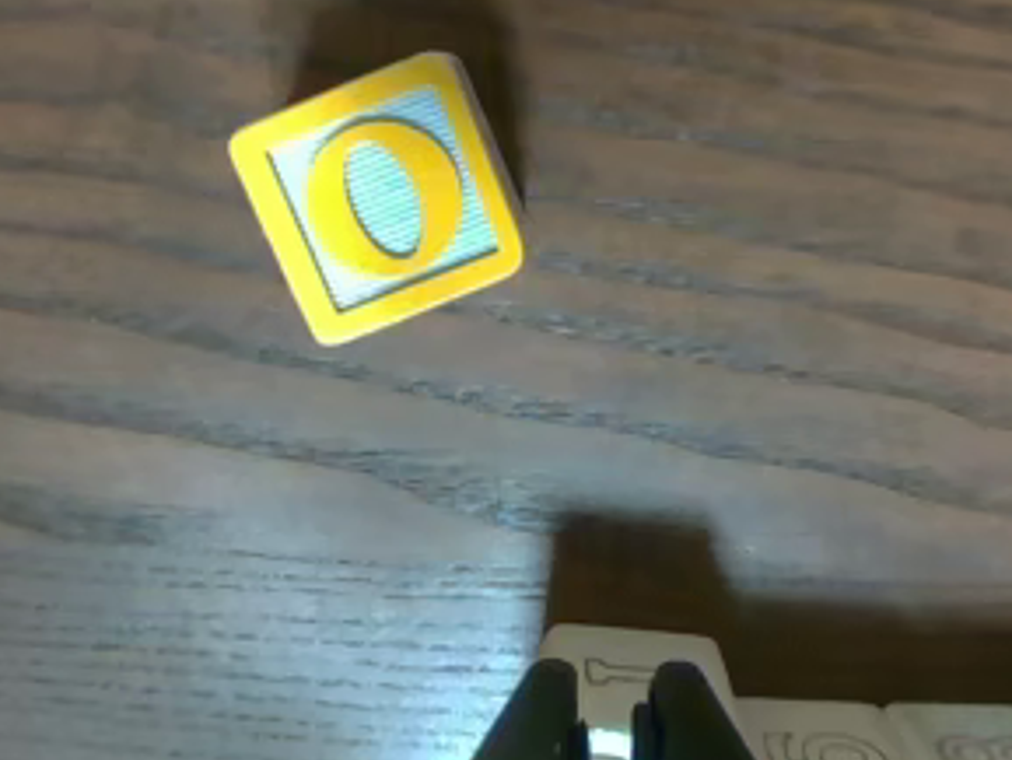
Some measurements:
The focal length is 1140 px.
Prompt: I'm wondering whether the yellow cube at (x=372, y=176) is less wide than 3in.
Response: yes

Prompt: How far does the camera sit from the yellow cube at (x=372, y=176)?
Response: 14.3cm

